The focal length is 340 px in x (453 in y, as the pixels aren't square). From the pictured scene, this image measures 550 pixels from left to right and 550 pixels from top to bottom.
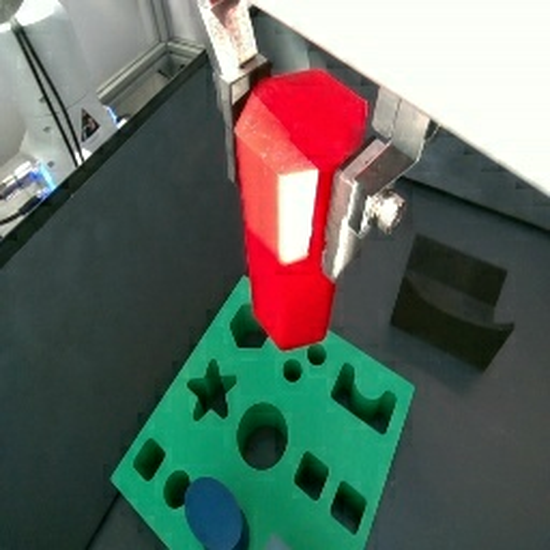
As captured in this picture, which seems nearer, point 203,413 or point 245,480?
point 245,480

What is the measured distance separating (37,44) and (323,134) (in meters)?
0.482

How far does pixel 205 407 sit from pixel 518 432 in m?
0.364

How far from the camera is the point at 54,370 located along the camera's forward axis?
34.5 centimetres

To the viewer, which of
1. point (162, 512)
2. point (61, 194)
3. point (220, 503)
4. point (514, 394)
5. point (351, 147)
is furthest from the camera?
point (514, 394)

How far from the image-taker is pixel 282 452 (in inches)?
15.00

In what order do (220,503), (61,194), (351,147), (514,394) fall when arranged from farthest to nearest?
1. (514,394)
2. (61,194)
3. (220,503)
4. (351,147)

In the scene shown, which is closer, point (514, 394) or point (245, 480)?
point (245, 480)

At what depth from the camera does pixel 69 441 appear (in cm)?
34.7

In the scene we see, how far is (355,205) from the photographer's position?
0.106 meters

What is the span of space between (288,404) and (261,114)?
27.4cm

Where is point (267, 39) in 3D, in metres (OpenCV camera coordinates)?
(-0.002, -0.307, 0.575)

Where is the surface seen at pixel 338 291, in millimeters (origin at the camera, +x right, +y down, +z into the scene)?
(101, 15, 486)

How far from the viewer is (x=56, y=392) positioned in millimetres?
344

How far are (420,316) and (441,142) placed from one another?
0.870 ft

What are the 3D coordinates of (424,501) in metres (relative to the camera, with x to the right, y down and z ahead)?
(0.163, 0.177, 0.349)

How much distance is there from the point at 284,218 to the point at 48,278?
13.04 inches

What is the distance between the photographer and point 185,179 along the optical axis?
45.9 cm

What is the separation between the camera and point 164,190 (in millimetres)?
438

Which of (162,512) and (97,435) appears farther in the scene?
(97,435)

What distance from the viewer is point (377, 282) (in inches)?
19.29

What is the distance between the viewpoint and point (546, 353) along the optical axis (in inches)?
16.52

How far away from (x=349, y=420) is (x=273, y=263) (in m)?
0.250
